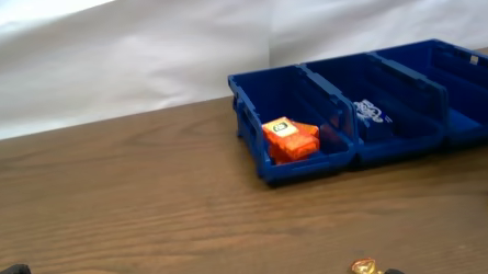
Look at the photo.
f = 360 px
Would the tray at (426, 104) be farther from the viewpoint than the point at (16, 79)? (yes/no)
no

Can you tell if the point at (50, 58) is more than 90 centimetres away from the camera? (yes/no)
no

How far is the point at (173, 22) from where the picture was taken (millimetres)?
556 millimetres from the camera.

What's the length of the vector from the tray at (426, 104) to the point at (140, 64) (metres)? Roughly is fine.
approx 0.41 metres

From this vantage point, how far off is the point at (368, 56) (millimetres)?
About 508 millimetres from the camera.

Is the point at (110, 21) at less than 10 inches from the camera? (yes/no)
no

